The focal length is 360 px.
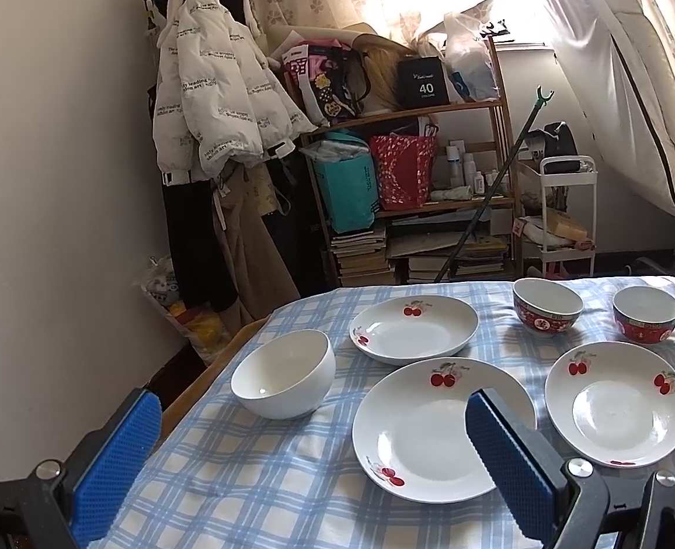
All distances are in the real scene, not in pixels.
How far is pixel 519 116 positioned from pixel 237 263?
47.43 inches

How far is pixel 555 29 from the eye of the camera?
79.1 cm

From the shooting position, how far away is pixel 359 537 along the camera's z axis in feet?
0.82

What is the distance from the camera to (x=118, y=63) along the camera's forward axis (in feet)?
3.38

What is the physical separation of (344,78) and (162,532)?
1.22 metres

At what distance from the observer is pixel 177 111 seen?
839 mm

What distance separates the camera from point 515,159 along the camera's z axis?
1011mm

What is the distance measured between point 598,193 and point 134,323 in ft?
6.22

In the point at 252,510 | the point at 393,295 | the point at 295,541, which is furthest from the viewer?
the point at 393,295

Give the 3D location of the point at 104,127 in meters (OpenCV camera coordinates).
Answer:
(-0.816, -0.537, 1.011)

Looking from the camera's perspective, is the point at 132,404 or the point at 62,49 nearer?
the point at 132,404

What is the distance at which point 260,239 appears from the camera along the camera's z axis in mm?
1203

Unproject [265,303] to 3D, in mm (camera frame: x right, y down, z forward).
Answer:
(-257, 102, 1269)

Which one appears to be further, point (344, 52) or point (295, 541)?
point (344, 52)

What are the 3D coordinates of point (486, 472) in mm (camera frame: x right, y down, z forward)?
(143, 182, 281)

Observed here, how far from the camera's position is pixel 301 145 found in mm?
1137

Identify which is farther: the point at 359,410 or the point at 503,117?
the point at 503,117

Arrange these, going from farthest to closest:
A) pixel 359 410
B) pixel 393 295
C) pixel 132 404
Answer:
pixel 393 295 > pixel 359 410 > pixel 132 404

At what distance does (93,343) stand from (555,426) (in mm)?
1209

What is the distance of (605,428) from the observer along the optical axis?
10.76 inches

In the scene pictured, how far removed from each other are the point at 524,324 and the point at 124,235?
1218 mm

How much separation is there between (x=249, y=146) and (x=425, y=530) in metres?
0.85

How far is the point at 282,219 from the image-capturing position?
4.244 feet
